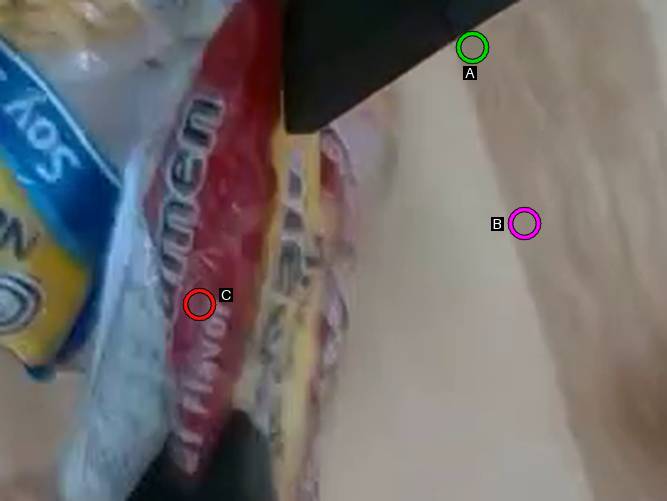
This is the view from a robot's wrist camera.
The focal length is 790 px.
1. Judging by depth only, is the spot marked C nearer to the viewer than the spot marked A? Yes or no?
Yes
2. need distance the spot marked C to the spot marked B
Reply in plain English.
Looks like 13.3 centimeters.
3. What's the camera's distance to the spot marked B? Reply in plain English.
It's 21.6 centimeters away.
